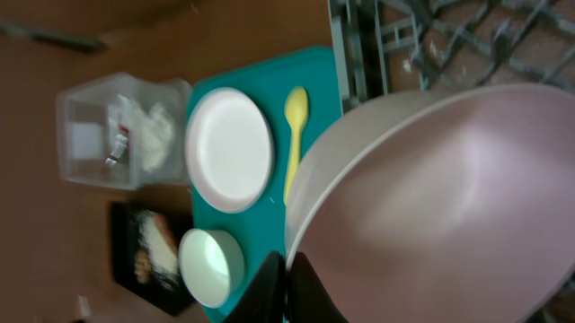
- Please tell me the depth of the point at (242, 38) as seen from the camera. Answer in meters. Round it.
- Around 0.44 meters.
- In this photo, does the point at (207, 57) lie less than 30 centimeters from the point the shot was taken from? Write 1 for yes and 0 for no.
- 0
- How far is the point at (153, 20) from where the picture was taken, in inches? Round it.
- Roughly 23 inches.
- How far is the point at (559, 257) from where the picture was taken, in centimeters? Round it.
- The depth is 11 centimeters.
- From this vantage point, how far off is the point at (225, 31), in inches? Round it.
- Roughly 18 inches from the viewpoint.
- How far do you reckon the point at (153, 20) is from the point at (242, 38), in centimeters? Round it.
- Best guess: 27 centimeters.
